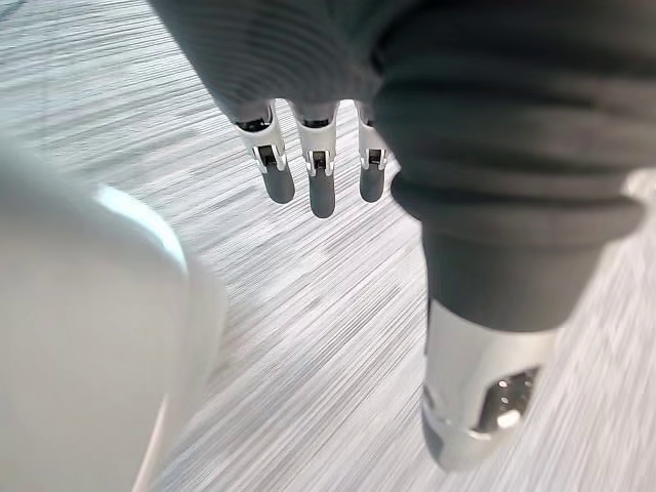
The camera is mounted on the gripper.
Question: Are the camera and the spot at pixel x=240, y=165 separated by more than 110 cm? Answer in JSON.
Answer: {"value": false}

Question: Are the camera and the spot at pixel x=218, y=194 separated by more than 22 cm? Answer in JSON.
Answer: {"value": true}

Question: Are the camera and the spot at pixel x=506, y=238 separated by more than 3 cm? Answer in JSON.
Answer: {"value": true}

